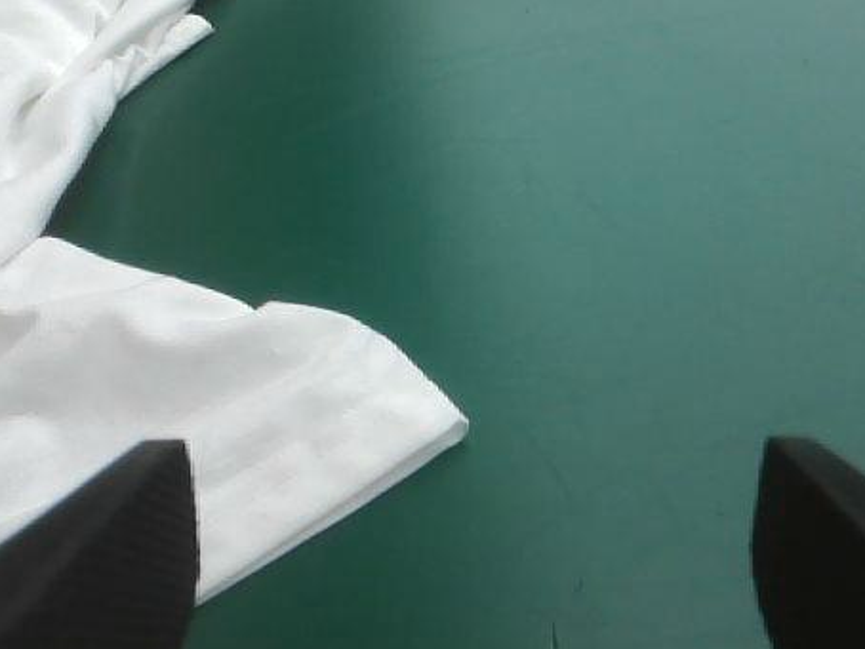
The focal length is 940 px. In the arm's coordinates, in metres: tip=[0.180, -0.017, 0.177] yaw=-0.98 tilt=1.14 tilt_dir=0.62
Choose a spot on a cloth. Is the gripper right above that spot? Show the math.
Cloth: pixel (29, 354)
Going straight down, the gripper lands: below the image
Offset right in the image ≈ -0.137 m
Offset up in the image ≈ 0.114 m
Image right, in the arm's axes = (cos(yaw), sin(yaw)) = (cos(-0.98), sin(-0.98)) = (0.557, -0.830)
Image up, in the arm's axes = (-sin(yaw), cos(yaw)) = (0.830, 0.557)
Move = offset right · image right + offset up · image up = -0.137 · (0.557, -0.830) + 0.114 · (0.830, 0.557) = (0.018, 0.177) m
Target = tip + move = (0.180, -0.017) + (0.018, 0.177) = (0.198, 0.160) m
Length of the move = √(0.018² + 0.177²) = 0.178 m
Lined up (within 0.02 m)? 0.178 ≥ 0.02, so no
